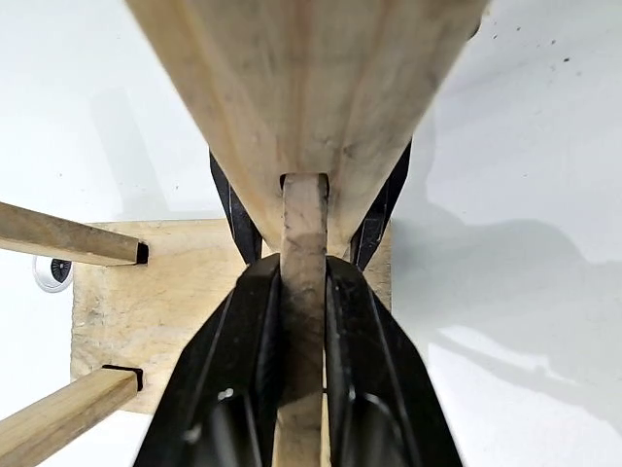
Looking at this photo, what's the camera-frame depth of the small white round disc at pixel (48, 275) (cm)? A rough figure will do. 28
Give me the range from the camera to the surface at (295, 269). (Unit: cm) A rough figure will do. 8
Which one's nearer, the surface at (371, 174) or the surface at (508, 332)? surface at (371, 174)
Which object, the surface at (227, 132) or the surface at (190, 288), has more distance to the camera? surface at (190, 288)
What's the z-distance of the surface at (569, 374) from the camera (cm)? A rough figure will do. 17
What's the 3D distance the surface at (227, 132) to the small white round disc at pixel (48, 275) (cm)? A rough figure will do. 32
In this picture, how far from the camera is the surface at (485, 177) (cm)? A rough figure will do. 19
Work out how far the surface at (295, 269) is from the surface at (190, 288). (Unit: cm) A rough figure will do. 14
